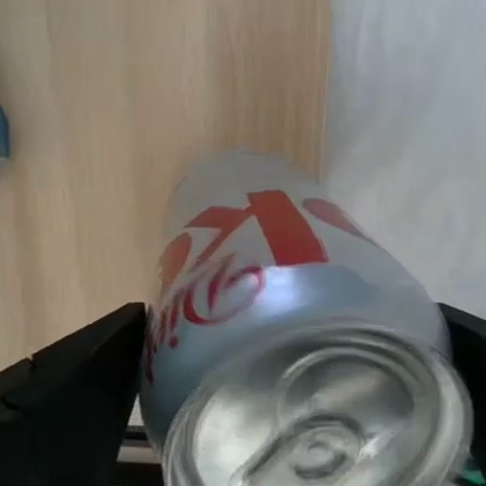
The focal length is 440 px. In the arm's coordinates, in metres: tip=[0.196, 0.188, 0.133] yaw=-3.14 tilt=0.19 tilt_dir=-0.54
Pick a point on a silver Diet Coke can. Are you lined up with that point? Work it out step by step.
Silver Diet Coke can: at (290, 324)
Spot straight below the gripper: (287, 325)
Gap right in the picture ≈ 0.003 m
Gap up in the picture ≈ 0.016 m
Picture right, in the arm's axes = (cos(yaw), sin(yaw)) = (cos(-3.14), sin(-3.14)) = (-1.000, -0.002)
Picture up, in the arm's axes = (-sin(yaw), cos(yaw)) = (0.002, -1.000)
Move = gap right * picture right + gap up * picture up = 0.003 * (-1.000, -0.002) + 0.016 * (0.002, -1.000) = (-0.003, -0.016) m
Goal = tip + move = (0.196, 0.188) + (-0.003, -0.016) = (0.193, 0.172) m
Length of the move = sqrt((-0.003)^2 + (-0.016)^2) = 0.016 m
Lined up (within 0.02 m)? 0.016 < 0.02, so yes
